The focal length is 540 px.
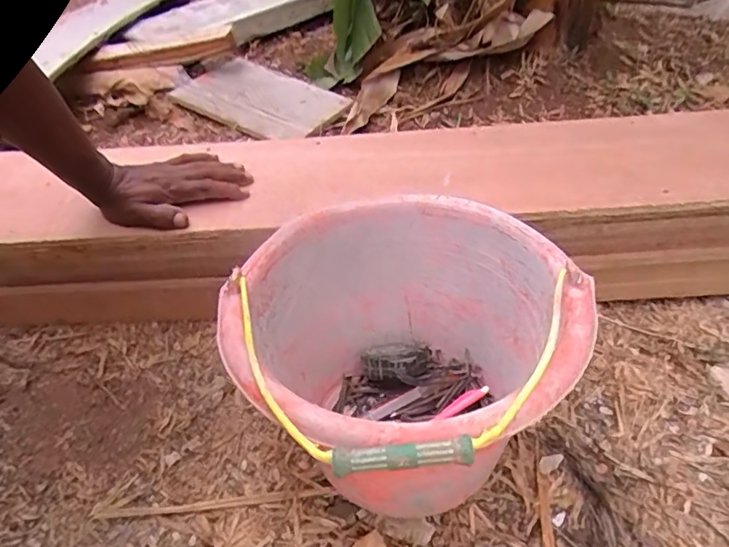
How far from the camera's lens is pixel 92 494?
0.534 metres

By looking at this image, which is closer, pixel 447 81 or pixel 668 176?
pixel 668 176

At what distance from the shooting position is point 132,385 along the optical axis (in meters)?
0.622

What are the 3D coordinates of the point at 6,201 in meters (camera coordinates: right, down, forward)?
(-0.467, -0.093, 0.706)

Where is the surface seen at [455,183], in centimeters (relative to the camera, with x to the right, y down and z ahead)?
(10.6, -10.5, 63.2)

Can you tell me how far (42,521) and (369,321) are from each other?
371 millimetres

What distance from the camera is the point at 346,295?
23.09 inches

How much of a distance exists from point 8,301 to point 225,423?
1.116ft

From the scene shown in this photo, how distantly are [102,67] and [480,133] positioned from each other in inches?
34.09

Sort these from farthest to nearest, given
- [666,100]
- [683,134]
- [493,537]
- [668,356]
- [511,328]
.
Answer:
[666,100]
[683,134]
[668,356]
[511,328]
[493,537]

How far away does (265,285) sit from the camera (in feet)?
1.587

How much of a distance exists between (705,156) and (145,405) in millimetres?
710

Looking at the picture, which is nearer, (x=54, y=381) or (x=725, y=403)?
(x=725, y=403)

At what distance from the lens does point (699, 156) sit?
639 millimetres

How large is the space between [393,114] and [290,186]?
1.372ft

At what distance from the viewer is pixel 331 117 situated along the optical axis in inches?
40.24

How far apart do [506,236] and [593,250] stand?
6.84 inches

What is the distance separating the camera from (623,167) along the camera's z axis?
650 millimetres

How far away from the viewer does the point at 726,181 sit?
0.598 metres

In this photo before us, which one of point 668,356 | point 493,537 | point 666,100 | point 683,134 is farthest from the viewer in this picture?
point 666,100

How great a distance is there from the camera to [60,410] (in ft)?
1.997

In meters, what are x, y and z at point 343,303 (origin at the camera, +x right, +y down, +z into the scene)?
(-0.023, 0.033, 0.588)

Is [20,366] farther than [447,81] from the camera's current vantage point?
No
